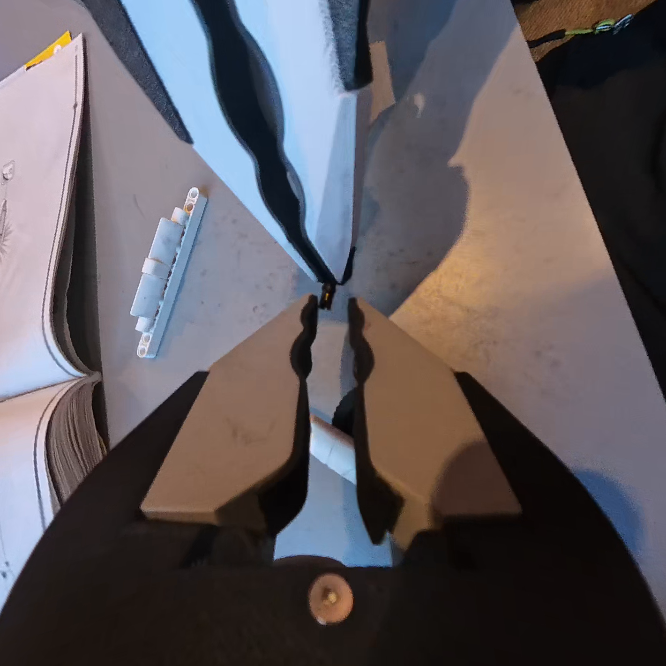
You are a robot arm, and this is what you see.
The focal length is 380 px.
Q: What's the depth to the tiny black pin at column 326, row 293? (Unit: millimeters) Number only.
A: 152
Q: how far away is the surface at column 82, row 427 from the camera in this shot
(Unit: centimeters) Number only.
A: 22.0
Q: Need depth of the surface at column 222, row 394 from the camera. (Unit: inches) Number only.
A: 3.5
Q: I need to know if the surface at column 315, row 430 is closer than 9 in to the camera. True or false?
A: True
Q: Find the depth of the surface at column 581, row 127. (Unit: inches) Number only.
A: 9.2
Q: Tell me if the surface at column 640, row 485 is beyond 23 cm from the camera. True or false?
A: False
